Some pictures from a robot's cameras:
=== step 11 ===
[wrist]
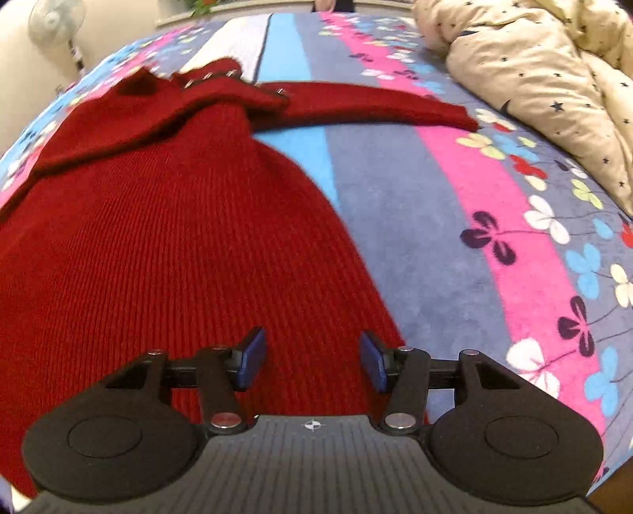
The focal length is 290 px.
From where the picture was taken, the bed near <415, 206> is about 10.4 in away.
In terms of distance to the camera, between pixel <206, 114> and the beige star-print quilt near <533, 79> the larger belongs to the beige star-print quilt near <533, 79>.
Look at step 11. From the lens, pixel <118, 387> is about 2.6 in away.
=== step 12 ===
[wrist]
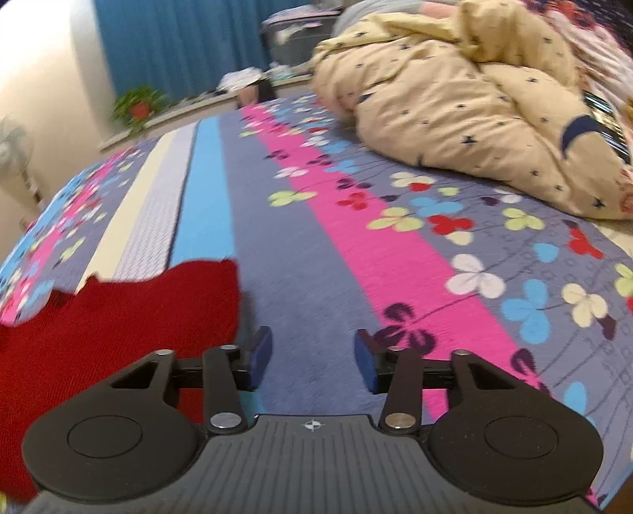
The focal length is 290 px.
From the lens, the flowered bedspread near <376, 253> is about 14.1 in away.
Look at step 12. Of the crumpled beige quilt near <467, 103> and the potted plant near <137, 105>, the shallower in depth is the crumpled beige quilt.
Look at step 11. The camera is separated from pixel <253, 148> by 10.3 in.
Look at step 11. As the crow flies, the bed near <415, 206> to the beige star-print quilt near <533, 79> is 16.1 in.
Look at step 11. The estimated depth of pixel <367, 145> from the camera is 12.8 in.
